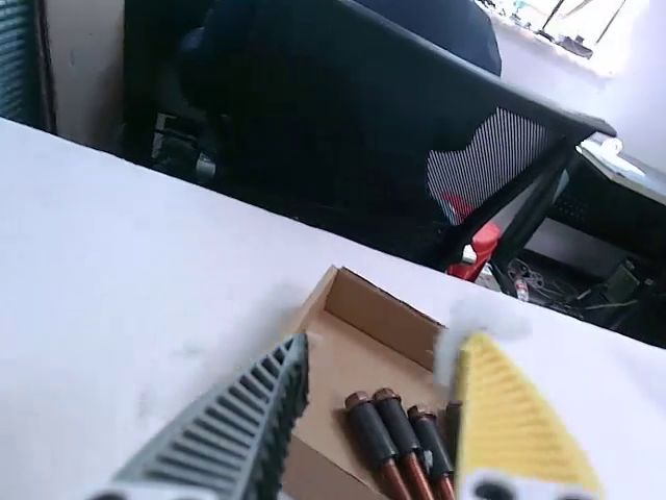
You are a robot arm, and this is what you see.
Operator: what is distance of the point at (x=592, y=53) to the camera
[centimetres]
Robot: 211.0 centimetres.
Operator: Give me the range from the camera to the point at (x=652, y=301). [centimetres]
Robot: 201.9 centimetres.
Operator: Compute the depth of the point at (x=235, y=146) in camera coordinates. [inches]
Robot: 28.5 inches.
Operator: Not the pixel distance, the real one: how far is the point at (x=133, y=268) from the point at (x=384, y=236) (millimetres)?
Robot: 536 millimetres.
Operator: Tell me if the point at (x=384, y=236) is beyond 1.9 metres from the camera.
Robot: No.
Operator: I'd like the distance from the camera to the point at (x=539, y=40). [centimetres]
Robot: 209.2 centimetres.
